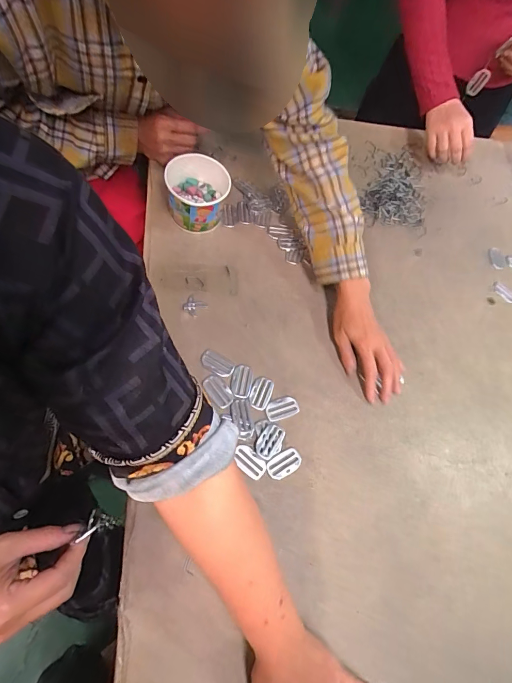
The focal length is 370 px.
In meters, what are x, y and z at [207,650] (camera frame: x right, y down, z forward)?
(-0.049, 0.317, 0.384)

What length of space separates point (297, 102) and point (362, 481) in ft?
1.650

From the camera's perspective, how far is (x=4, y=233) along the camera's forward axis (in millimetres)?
184

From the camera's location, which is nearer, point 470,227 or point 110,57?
point 110,57

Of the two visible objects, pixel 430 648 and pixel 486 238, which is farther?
pixel 486 238

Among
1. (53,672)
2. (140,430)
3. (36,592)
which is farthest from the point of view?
(53,672)

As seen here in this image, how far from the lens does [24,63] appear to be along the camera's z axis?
0.422m

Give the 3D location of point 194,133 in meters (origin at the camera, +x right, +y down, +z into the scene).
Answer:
(-0.095, -0.322, 0.580)

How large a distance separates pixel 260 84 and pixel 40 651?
136.3cm

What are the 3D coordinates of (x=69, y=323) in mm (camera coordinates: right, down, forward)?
(-108, -10, 217)

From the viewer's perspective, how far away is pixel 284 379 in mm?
521

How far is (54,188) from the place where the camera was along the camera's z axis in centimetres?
19.7

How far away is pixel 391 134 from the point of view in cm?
77.0

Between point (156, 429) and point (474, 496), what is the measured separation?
1.529ft

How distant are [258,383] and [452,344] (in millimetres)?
332

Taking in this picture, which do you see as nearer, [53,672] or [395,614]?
[395,614]

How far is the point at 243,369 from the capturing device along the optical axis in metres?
0.514

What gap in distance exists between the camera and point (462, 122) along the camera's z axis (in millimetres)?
713

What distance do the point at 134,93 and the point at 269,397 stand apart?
1.491 ft

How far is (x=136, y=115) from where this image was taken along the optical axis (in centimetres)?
58.1

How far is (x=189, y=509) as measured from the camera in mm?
304

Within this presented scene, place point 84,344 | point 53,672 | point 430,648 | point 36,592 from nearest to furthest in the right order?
point 84,344, point 36,592, point 430,648, point 53,672

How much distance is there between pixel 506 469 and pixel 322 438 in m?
0.274
